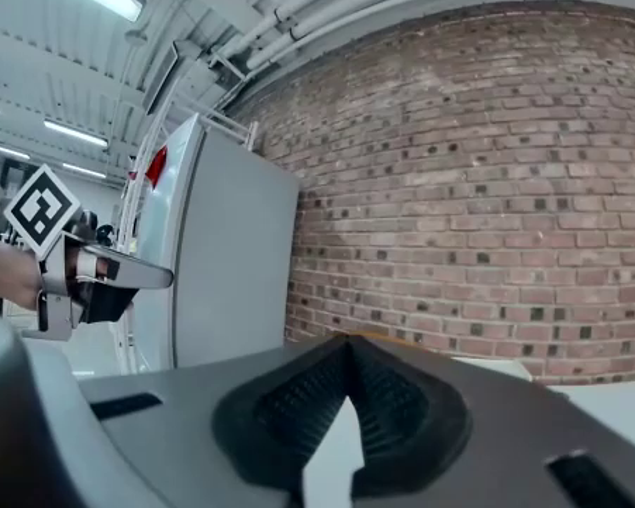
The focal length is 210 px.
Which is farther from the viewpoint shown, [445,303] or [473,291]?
[445,303]

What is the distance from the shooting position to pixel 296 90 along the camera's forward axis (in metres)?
1.267

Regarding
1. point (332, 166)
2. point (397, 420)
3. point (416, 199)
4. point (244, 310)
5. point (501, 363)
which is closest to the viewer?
point (397, 420)

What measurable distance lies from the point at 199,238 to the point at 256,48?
1.640m

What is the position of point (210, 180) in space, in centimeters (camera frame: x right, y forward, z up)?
(-36.2, 66.1, 23.4)

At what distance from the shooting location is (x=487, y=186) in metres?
0.558

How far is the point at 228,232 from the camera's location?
0.742 m

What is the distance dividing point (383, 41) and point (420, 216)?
1137mm

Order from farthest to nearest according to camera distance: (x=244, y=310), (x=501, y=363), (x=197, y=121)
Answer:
(x=244, y=310) > (x=197, y=121) > (x=501, y=363)

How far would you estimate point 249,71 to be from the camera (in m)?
1.370

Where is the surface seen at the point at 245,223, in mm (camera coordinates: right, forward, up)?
(-273, 796, 113)

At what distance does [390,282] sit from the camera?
2.499 feet

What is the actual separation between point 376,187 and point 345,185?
158 millimetres

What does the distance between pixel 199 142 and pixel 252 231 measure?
14.53 inches

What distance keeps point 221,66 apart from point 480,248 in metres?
2.241

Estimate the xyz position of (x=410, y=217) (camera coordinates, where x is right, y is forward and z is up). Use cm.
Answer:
(34.3, 72.9, 13.3)

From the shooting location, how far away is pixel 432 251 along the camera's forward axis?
0.672 m

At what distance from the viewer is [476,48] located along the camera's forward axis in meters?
0.543

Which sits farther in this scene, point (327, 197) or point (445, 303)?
point (327, 197)

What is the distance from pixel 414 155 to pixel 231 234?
0.762 meters

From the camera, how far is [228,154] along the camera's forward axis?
2.285 feet

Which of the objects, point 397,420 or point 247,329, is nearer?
point 397,420

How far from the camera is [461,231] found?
2.016 feet
